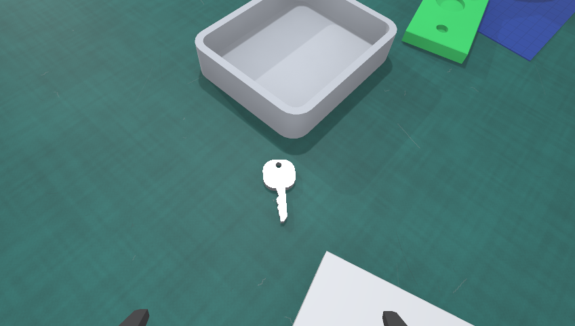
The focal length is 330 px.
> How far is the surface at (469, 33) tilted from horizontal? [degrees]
0 deg
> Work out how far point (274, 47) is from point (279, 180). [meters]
0.11 metres
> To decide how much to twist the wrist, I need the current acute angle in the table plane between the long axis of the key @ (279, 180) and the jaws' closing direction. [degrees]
85 deg
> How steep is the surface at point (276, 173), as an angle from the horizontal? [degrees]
0 deg
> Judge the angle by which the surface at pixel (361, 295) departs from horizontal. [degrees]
0 deg
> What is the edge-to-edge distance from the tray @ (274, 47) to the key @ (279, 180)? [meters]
0.02 metres
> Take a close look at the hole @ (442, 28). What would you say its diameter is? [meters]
0.01 metres
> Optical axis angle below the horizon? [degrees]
60 deg
